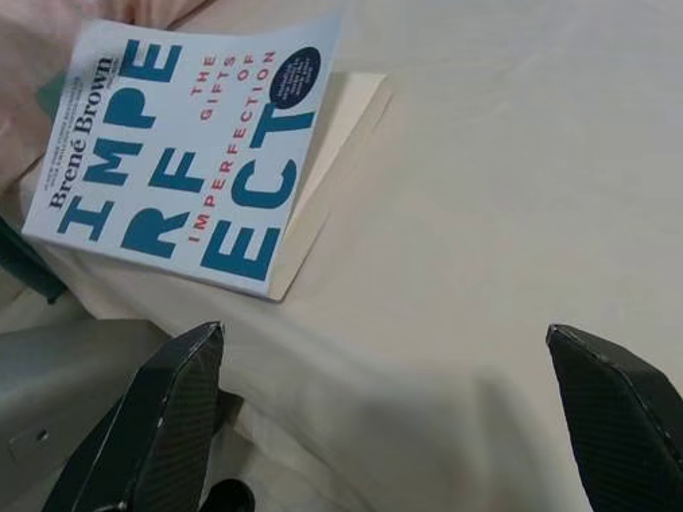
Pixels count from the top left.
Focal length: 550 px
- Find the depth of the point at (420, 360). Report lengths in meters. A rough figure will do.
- 0.22 m.
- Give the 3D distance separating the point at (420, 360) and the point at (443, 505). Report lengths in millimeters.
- 55 mm.
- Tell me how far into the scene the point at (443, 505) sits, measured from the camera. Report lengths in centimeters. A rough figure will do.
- 20 cm.
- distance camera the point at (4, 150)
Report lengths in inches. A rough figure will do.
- 16 in.
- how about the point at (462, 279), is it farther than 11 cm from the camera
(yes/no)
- Yes.
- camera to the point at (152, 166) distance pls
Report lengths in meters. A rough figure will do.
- 0.31 m.
